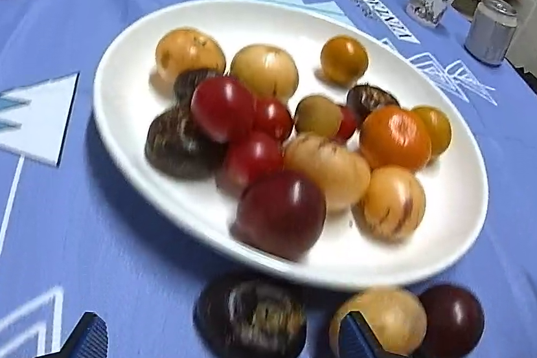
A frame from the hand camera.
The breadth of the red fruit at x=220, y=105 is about 3.0 centimetres.
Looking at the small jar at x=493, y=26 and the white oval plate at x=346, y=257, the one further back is the small jar.
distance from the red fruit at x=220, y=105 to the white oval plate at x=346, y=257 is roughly 9.8 centimetres
